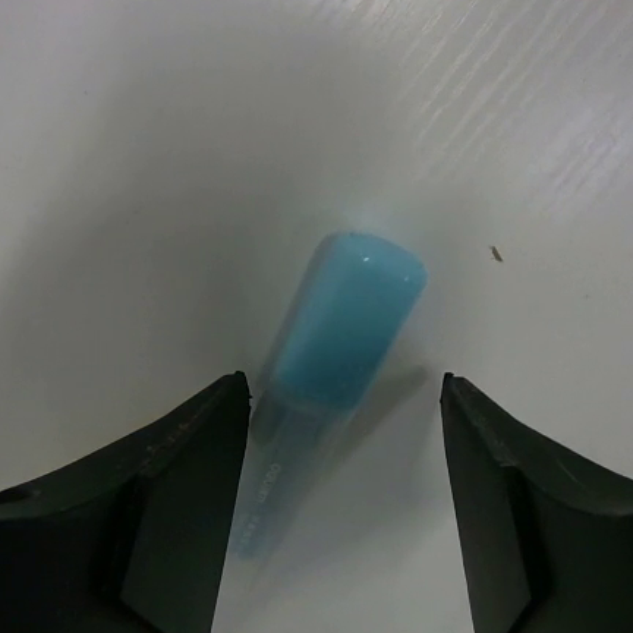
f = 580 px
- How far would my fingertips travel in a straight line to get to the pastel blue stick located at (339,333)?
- ~24 millimetres.
